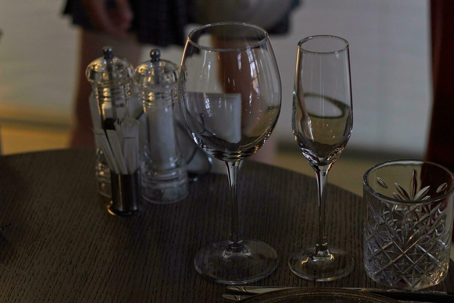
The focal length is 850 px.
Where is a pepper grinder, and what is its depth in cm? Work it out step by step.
Location: (161, 131)
Endpoints: (155, 48), (166, 202)
Size in the image = √((166 - 155)² + (202 - 48)²) = 154 px
True size ≈ 16.0 cm
Depth = focal length × true size / size in the image = 850 × 16.0 / 154 = 88.3 cm
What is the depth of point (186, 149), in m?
0.936
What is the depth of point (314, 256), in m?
0.770
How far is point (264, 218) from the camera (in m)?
0.852
